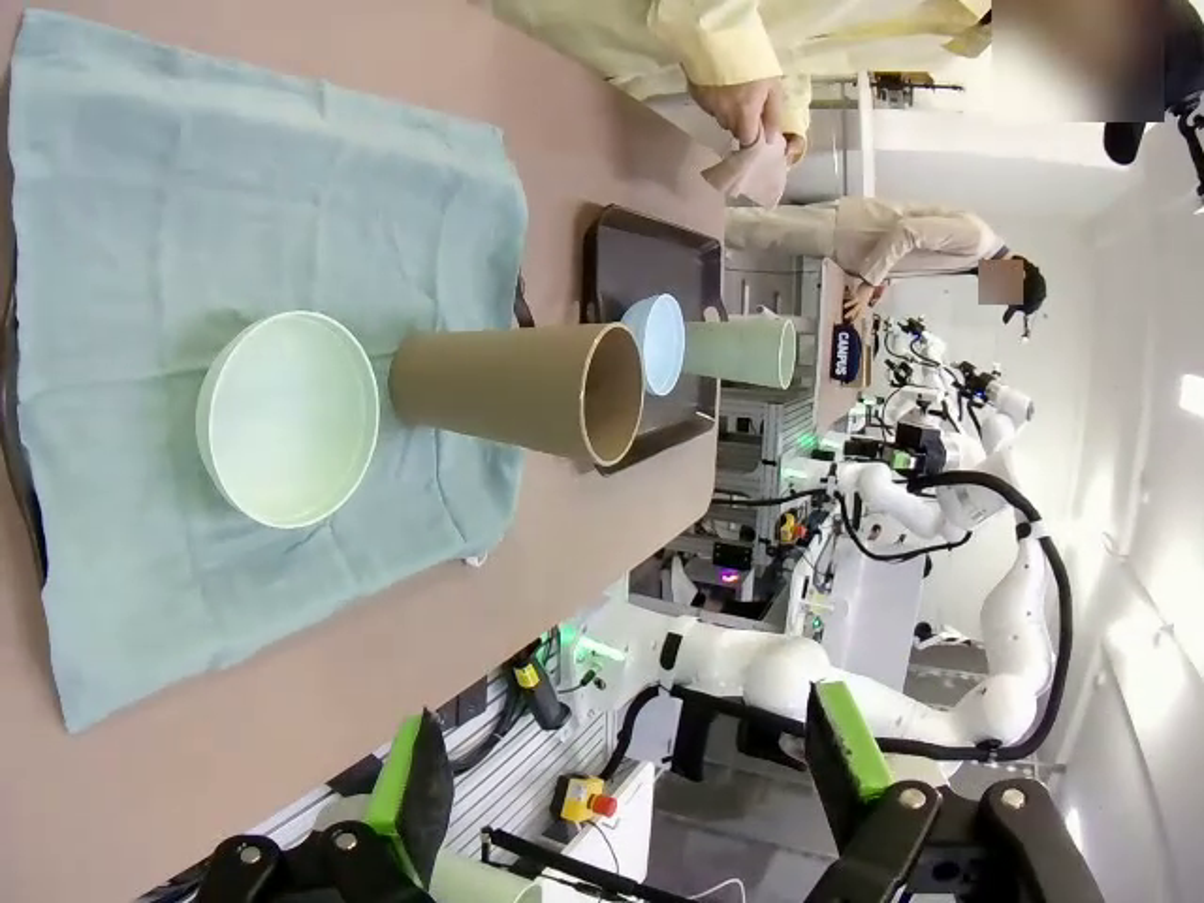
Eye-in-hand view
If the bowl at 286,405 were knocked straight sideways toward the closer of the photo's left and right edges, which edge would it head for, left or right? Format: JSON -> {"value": "left"}
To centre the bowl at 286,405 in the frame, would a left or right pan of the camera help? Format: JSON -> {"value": "left"}
